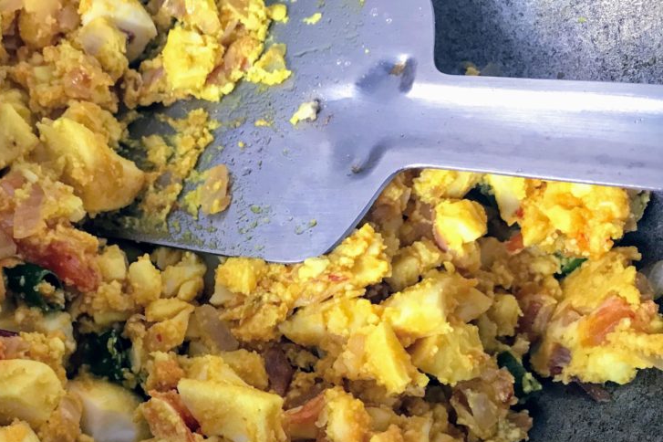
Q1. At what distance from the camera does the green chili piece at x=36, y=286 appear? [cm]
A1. 28.0 cm

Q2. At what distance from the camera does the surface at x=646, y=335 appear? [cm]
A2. 26.9 cm

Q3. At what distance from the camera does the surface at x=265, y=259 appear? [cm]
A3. 28.3 cm

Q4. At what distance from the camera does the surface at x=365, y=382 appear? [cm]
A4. 27.9 cm

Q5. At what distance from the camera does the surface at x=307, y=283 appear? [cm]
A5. 28.3 cm

